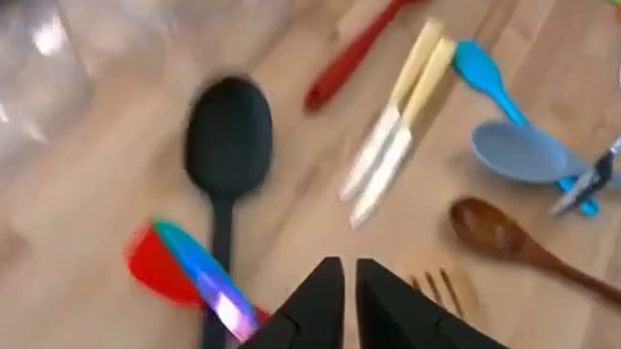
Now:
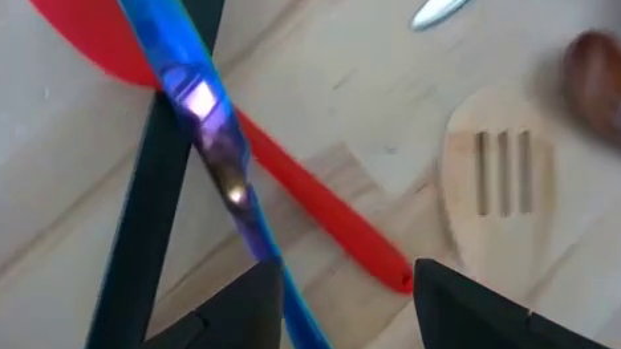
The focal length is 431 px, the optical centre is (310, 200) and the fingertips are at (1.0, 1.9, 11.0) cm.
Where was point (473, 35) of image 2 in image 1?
[389, 222]
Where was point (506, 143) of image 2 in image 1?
[432, 281]
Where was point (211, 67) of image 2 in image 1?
[235, 282]
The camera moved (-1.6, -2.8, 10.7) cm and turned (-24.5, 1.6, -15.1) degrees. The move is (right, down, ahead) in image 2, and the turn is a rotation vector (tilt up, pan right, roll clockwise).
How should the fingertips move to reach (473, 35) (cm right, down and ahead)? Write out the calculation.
Same point in image 1: (389, 222)
Lens distortion: small
Without the rotation = (389, 222) rotated by (24.5, -1.6, 15.1) degrees = (398, 53)
Parallax in x = 398 - 473 = -75 px
Pixels from centre = 398 - 310 = 88 px
Depth = (focal length * move right - pixels from centre * move ahead) / parallax = (431 * (-1.6) - 88 * 10.7) / (-75) = (-689.6 - 941.6) / (-75) = -1631.2 / (-75) = 21.7 cm
Right of the camera = (x - centre x) * depth / focal length = (473 - 310) * 21.7 / 431 = 8.2 cm
Down from the camera = (y - centre y) * depth / focal length = (35 - 200) * 21.7 / 431 = -8.3 cm
Offset = (right, down, depth) - fingertips = (8.2, -8.3, 21.7) - (1.0, 1.9, 11.0) = (7.2, -10.2, 10.7) cm
Between the fingers? no
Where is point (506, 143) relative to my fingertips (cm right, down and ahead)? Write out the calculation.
Same point in image 1: (432, 281)
Lens distortion: small
Without the rotation = (432, 281) rotated by (24.5, -1.6, 15.1) degrees = (418, 124)
Parallax in x = 418 - 506 = -88 px
Pixels from centre = 418 - 310 = 108 px
Depth = (focal length * move right - pixels from centre * move ahead) / parallax = (431 * (-1.6) - 108 * 10.7) / (-88) = (-689.6 - 1155.6) / (-88) = -1845.2 / (-88) = 21.0 cm
Right of the camera = (x - centre x) * depth / focal length = (506 - 310) * 21.0 / 431 = 9.5 cm
Down from the camera = (y - centre y) * depth / focal length = (143 - 200) * 21.0 / 431 = -2.8 cm
Offset = (right, down, depth) - fingertips = (9.5, -2.8, 21.0) - (1.0, 1.9, 11.0) = (8.5, -4.7, 10.0) cm
Between the fingers? no
